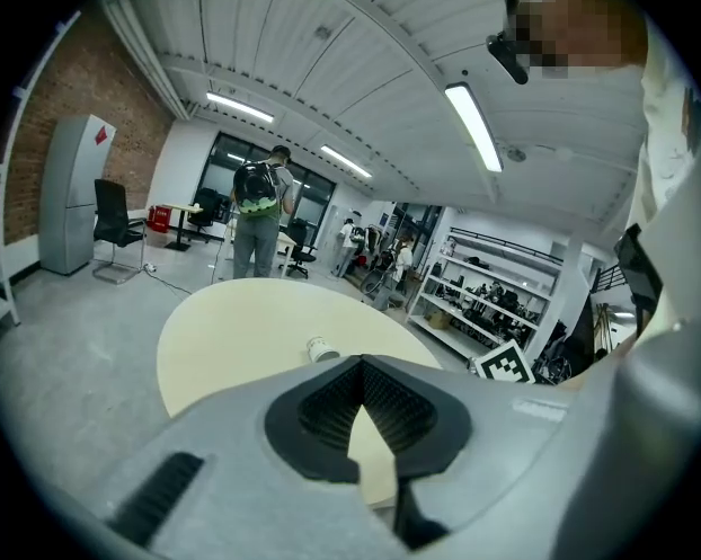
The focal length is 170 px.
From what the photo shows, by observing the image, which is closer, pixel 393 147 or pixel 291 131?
pixel 393 147

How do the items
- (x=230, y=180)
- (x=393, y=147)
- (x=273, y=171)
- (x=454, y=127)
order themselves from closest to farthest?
(x=273, y=171), (x=454, y=127), (x=393, y=147), (x=230, y=180)

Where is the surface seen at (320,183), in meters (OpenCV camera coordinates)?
(-0.936, -2.969, 4.745)

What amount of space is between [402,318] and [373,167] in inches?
140.40

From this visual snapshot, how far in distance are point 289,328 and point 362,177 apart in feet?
16.76

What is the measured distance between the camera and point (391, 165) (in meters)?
3.16

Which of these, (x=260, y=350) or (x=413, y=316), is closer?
(x=260, y=350)

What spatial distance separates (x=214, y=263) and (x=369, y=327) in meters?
2.96

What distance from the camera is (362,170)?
322.4 cm

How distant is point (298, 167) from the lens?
13.898 feet

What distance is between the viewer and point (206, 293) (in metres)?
0.52

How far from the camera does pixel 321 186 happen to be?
479.8 cm

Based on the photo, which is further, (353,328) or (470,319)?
(470,319)

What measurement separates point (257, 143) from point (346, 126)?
2792 millimetres

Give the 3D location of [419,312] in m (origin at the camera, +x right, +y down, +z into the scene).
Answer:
(1.512, 0.725, 3.528)

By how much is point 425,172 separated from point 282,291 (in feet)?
11.75

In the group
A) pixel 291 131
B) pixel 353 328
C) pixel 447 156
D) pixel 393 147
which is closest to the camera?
pixel 353 328

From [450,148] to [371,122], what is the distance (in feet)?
4.16

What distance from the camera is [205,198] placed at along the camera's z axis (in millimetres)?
2966

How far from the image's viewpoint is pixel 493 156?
3.953ft

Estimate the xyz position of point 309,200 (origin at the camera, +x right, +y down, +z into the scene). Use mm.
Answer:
(-1254, -2407, 4767)

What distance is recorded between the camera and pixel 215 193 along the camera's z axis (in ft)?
10.38

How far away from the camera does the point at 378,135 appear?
7.604 ft
